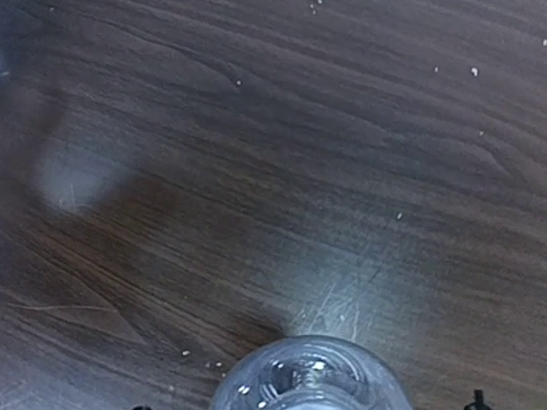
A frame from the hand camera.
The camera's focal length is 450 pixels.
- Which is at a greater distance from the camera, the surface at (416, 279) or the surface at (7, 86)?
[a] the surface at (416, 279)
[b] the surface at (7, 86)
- [b]
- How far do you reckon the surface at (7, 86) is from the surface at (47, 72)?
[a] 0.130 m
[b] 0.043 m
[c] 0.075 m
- [b]
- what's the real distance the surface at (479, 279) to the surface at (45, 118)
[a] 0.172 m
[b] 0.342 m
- [b]
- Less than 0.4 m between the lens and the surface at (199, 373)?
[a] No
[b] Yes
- [b]
